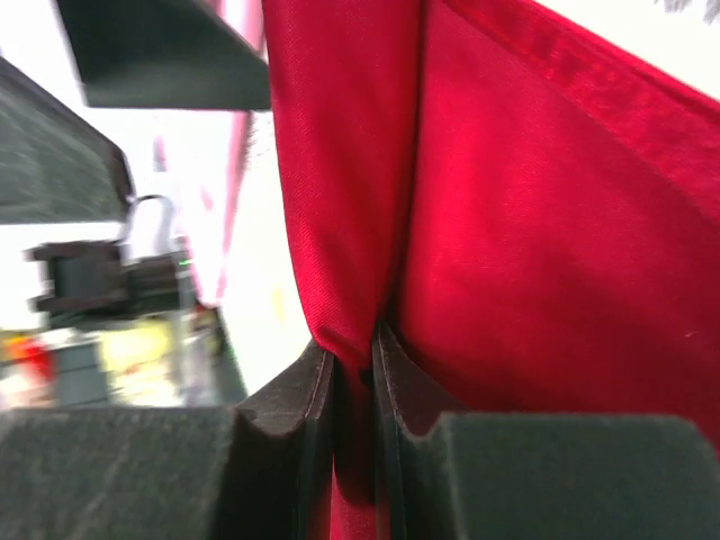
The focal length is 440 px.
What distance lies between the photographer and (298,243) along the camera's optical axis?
4.43 inches

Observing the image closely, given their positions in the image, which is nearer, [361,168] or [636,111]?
[636,111]

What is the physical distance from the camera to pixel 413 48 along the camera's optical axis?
110mm

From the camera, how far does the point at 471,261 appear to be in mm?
107

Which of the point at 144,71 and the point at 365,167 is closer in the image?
the point at 365,167

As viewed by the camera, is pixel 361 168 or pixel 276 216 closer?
pixel 361 168

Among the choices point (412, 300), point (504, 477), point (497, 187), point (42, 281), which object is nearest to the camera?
point (504, 477)

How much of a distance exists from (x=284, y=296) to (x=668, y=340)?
0.647 feet

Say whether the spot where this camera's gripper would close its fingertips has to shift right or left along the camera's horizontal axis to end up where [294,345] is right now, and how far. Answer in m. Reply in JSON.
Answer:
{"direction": "left", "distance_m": 0.034}

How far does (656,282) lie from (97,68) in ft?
0.584

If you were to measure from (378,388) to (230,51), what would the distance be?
0.393ft

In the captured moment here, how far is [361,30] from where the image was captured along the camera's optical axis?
10.4 centimetres

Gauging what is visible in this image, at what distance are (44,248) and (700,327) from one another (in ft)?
1.523

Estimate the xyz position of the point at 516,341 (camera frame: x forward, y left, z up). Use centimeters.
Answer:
(9.9, -3.5, -1.5)

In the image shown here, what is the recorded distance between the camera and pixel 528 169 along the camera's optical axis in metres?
0.092

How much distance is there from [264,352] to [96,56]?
0.627ft

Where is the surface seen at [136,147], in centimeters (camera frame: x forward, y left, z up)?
(67.2, 34.3, 19.5)

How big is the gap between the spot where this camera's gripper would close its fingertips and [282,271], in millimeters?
105

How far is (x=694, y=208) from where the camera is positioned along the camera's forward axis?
0.067 m

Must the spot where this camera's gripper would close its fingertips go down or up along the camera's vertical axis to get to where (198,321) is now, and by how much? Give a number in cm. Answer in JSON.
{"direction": "down", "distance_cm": 2.9}

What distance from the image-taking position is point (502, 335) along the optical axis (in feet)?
0.336

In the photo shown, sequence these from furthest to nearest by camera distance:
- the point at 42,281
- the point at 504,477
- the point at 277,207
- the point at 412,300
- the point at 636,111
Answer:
1. the point at 42,281
2. the point at 277,207
3. the point at 412,300
4. the point at 636,111
5. the point at 504,477

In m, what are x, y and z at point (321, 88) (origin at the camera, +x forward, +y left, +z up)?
(0.105, 0.009, 0.045)

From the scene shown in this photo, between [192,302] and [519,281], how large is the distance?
0.424 metres

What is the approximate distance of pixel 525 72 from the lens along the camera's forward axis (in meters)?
0.091

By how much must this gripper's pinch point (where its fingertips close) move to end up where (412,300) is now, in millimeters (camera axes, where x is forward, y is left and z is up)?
(-23, -16, 12)

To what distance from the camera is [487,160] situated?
0.101 m
